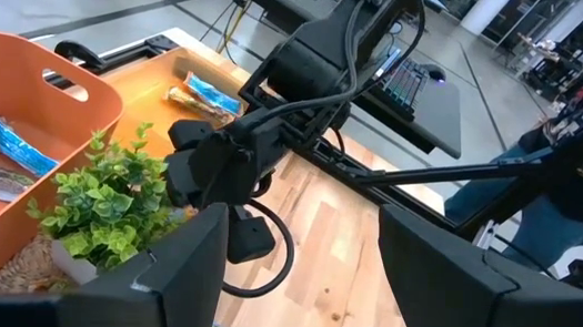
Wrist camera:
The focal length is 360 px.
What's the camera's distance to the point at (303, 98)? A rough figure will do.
33 cm
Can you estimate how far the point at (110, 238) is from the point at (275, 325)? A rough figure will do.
25 cm
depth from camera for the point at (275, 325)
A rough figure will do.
44 cm
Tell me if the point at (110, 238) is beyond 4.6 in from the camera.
yes
